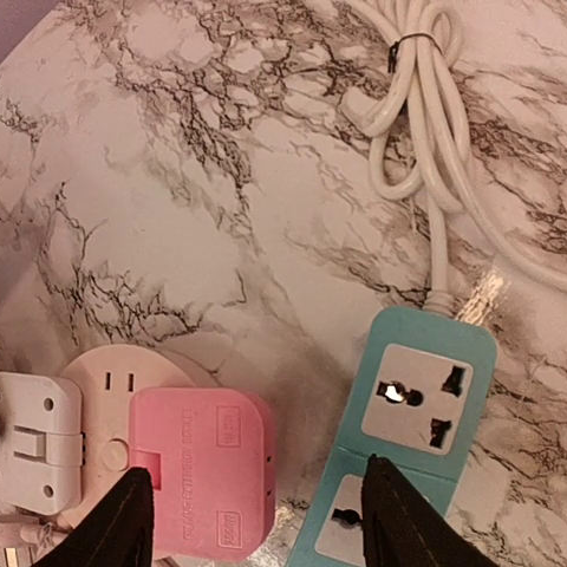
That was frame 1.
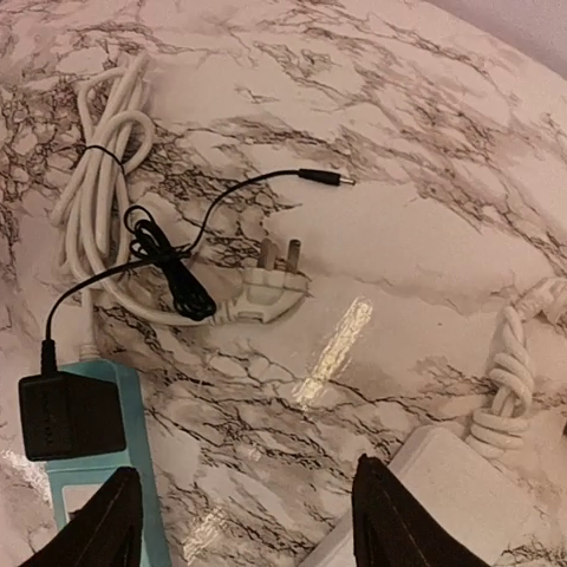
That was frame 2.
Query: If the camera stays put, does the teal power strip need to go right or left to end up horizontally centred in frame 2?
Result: right
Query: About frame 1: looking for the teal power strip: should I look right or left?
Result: right
